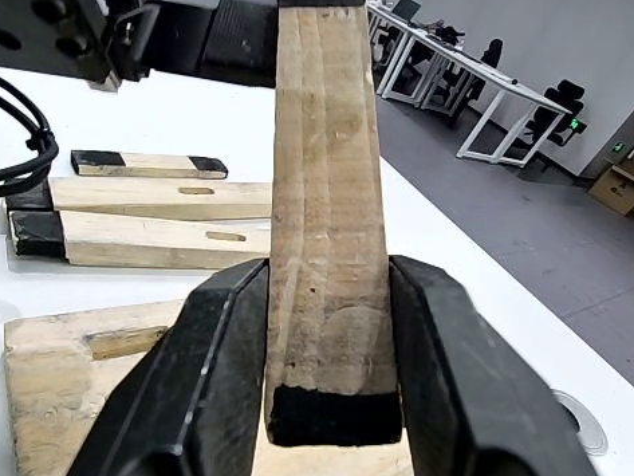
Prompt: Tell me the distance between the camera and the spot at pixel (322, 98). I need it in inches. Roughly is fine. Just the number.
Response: 5

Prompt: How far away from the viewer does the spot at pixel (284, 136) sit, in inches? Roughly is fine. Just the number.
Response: 4

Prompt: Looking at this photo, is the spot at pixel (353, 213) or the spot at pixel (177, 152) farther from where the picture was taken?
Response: spot at pixel (177, 152)

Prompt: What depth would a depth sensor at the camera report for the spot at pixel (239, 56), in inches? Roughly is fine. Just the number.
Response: 5

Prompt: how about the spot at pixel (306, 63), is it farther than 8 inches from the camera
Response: no

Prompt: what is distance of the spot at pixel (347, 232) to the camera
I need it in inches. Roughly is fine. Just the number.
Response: 4

